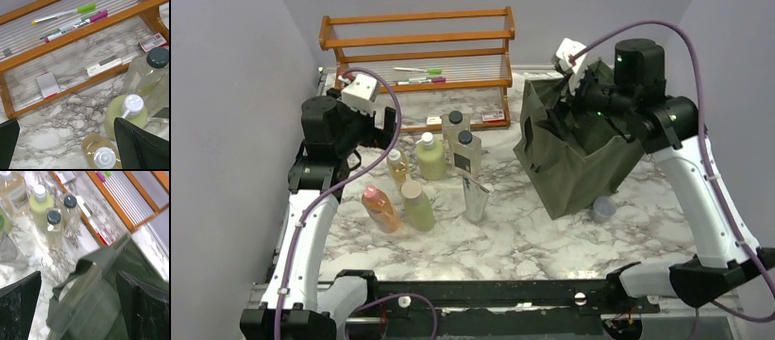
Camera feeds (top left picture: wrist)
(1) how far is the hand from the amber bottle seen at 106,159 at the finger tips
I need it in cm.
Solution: 9.8 centimetres
